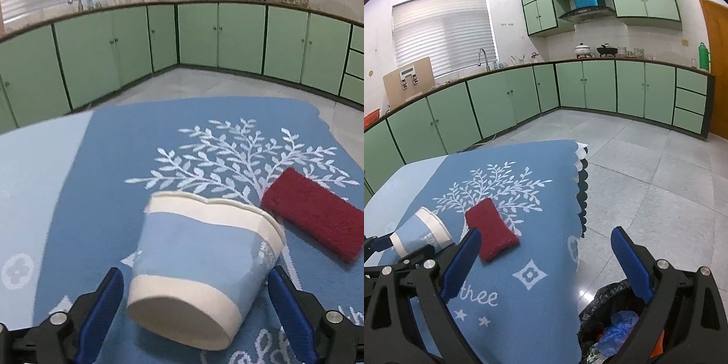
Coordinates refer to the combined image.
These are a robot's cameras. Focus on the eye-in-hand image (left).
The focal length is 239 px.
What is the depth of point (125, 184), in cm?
19.8
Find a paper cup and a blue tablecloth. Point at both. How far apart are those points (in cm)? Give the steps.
Paper cup: at (207, 268), depth ≈ 9.9 cm
Blue tablecloth: at (133, 144), depth ≈ 24.2 cm
Gap in the image plane ≈ 11.7 cm
Depth gap = 24.2 - 9.9 = 14.3 cm
Total distance = √(gap in the image plane² + depth gap²) = √(11.7² + 14.3²) = 18.5 cm
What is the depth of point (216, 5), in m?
1.60
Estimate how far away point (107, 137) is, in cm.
25.6
